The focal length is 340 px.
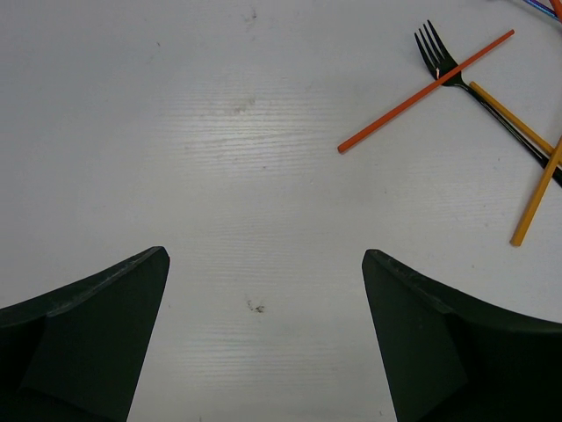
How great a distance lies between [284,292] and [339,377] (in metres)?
0.091

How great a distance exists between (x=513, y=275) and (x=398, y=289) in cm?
25.9

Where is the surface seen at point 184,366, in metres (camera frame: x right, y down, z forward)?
(-0.085, 0.138, 0.316)

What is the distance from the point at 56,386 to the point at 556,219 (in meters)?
0.373

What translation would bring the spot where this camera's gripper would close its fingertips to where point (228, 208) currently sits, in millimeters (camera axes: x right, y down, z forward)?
(-39, -24, 168)

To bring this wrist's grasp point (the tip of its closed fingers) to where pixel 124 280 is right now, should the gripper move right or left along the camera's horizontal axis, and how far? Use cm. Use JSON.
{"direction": "left", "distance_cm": 4.3}

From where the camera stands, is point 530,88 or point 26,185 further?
point 26,185

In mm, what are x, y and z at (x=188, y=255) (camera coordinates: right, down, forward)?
(-82, 36, 318)

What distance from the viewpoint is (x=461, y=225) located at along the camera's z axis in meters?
0.305

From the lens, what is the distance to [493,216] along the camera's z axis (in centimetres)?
30.3

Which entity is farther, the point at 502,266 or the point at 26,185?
the point at 26,185

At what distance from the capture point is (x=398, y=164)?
0.309 m

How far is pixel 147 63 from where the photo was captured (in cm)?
32.6

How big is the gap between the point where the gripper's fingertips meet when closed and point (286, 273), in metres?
0.167

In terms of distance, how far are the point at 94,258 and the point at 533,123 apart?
1.383ft

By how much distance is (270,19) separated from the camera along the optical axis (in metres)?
0.321

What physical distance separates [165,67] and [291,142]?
14.2 cm

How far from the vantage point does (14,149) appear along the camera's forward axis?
1.087 ft

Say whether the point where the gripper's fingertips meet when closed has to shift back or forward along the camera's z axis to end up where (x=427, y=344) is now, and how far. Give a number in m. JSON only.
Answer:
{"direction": "back", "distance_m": 0.062}

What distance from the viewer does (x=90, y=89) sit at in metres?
0.329

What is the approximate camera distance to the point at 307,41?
0.318m

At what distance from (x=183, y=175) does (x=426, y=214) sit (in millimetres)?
224

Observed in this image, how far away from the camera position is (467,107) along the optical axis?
30.7cm

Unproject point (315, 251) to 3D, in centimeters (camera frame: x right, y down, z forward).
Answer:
(3.5, 3.2, 31.2)
